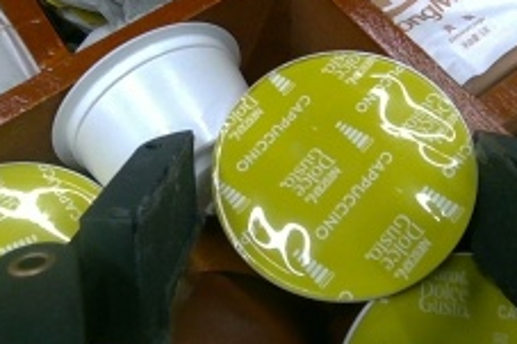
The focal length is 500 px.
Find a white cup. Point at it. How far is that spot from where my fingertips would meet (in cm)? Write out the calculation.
Where the fingertips would meet: pixel (326, 170), depth ≈ 11.2 cm
White cup: pixel (167, 87), depth ≈ 11.0 cm
Forward = object depth − fingertip depth = 11.0 − 11.2 = -0.2 cm
Right of the fingertips ≈ -3.6 cm
Down from the fingertips ≈ -1.8 cm
Distance = √(forward² + right² + down²) = √((-0.2)² + (-3.6)² + (-1.8)²) = 4.0 cm
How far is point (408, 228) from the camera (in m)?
0.094
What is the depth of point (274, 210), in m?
0.097
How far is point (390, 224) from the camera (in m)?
0.094
